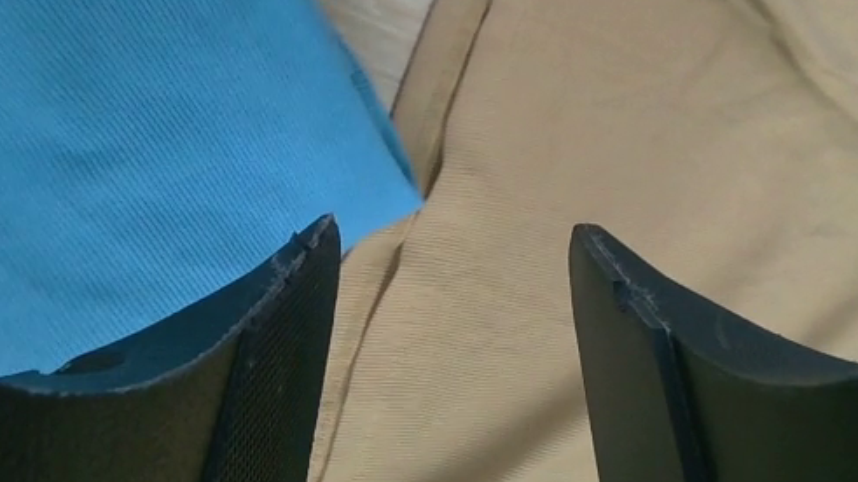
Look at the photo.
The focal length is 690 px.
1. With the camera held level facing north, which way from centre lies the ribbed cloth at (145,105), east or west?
west
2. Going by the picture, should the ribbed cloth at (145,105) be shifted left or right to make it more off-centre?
left
